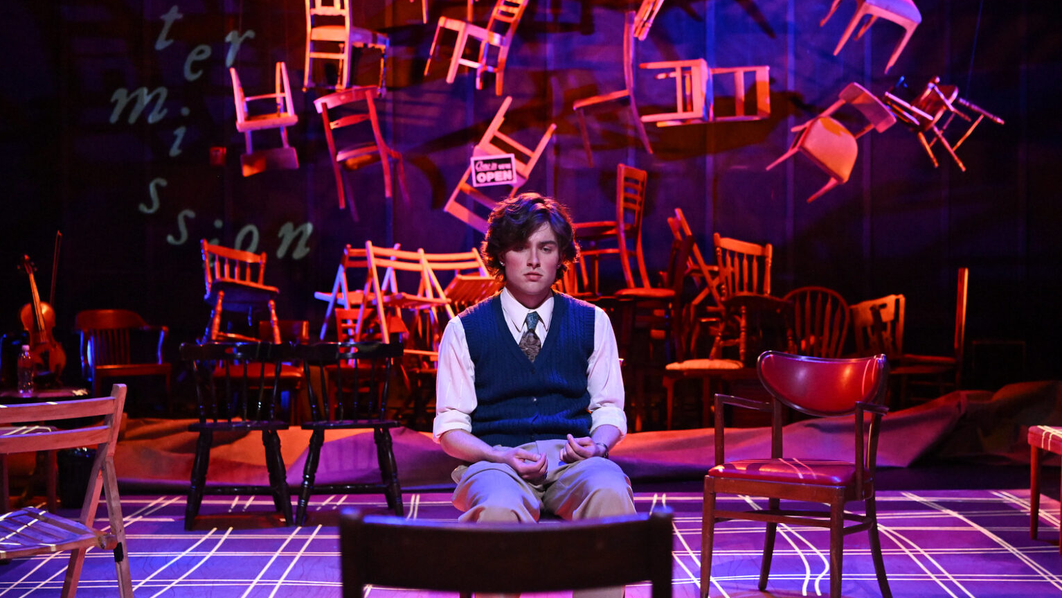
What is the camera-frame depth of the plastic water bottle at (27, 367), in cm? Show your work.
Edges: (26, 344), (26, 397)
Physical size across the line of sight ≈ 24.9 cm
Apparent size = 397 − 344 = 53 px
Focal length ≈ 1040 px
Distance = focal length × physical size ÷ apparent size = 1040 × 24.9 ÷ 53 = 488.6 cm
